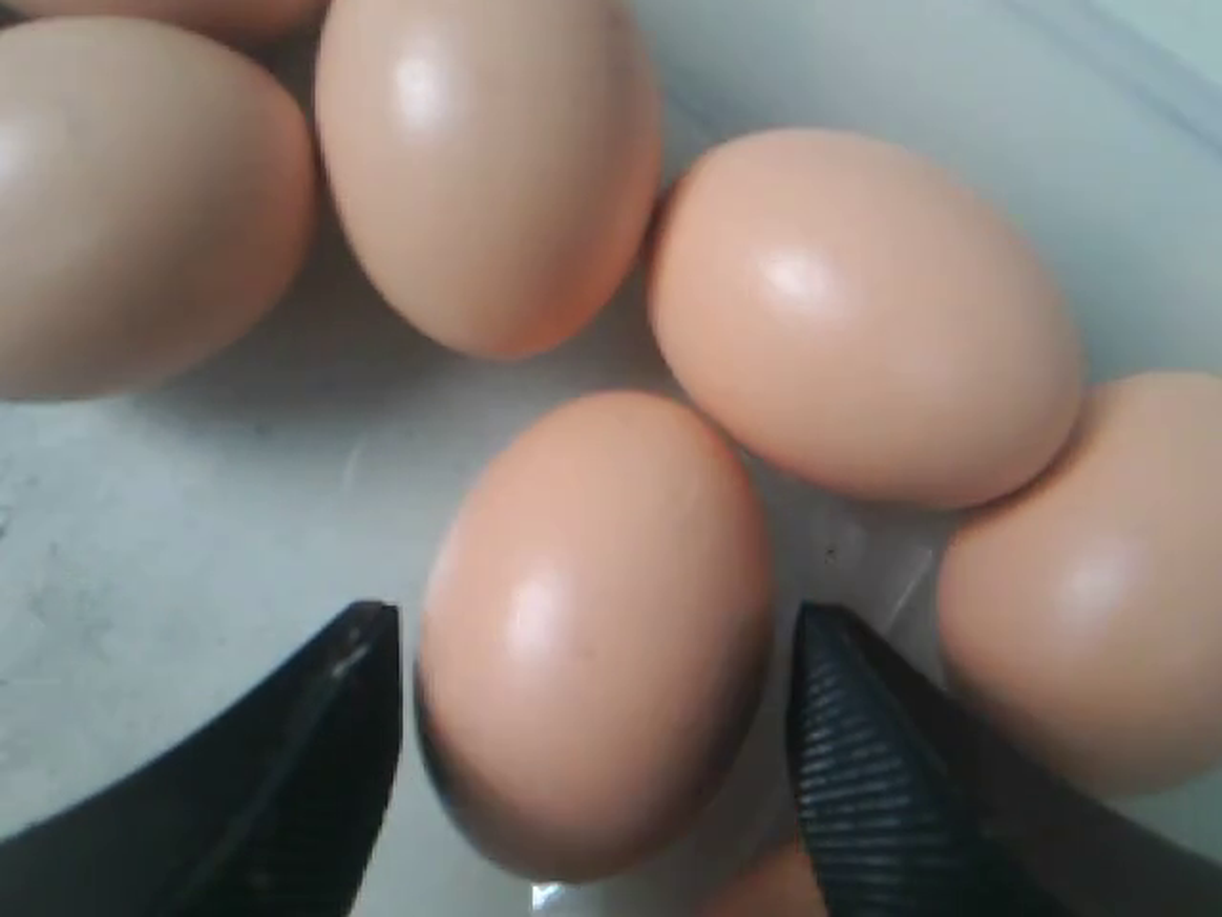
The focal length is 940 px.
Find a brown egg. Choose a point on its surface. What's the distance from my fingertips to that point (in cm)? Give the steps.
Where the fingertips would meet: pixel (603, 668), depth: about 12.0 cm
Brown egg: pixel (867, 325), depth: about 10.6 cm
Forward = object depth - fingertip depth = 10.6 - 12.0 = -1.4 cm
Right of the fingertips: about 3.0 cm
Down from the fingertips: about -4.2 cm
Total distance = sqrt(forward^2 + right^2 + down^2) = sqrt((-1.4)^2 + 3.0^2 + (-4.2)^2) = 5.3 cm
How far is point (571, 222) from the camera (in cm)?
10.8
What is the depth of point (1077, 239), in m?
0.153
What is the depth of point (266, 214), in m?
0.106
